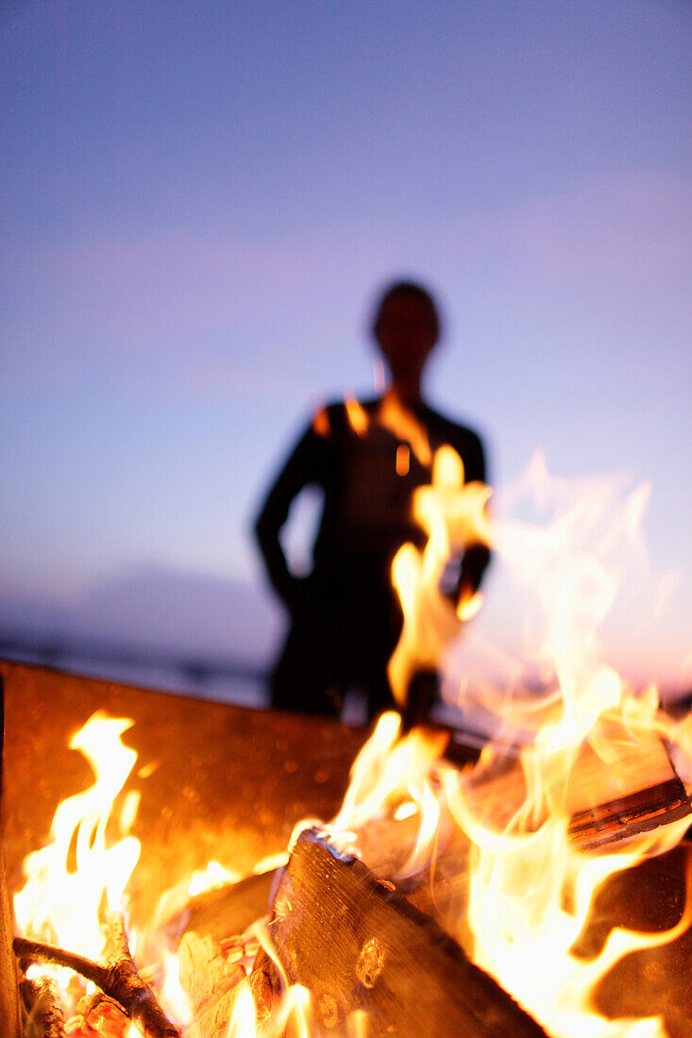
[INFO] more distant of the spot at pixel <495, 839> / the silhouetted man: The silhouetted man.
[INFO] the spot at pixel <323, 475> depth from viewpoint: 1.99 m.
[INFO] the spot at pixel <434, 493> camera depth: 1.99 m.
